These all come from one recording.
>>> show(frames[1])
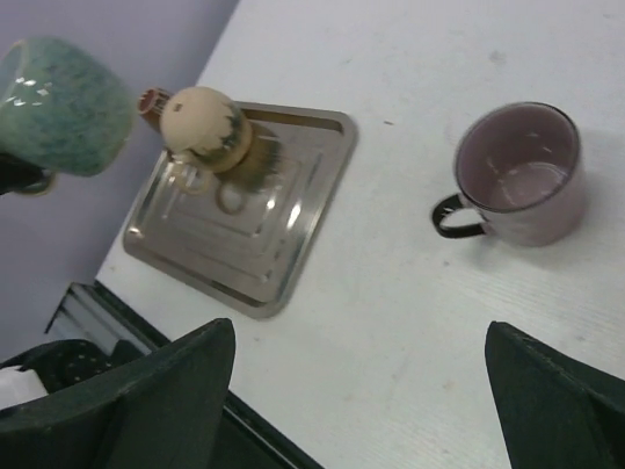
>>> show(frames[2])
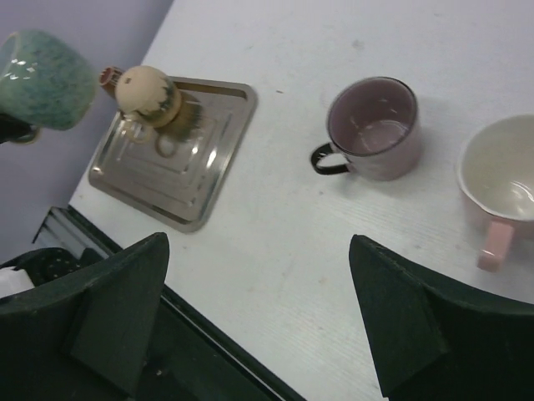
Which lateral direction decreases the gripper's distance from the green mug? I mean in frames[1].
Left.
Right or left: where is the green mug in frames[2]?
Left.
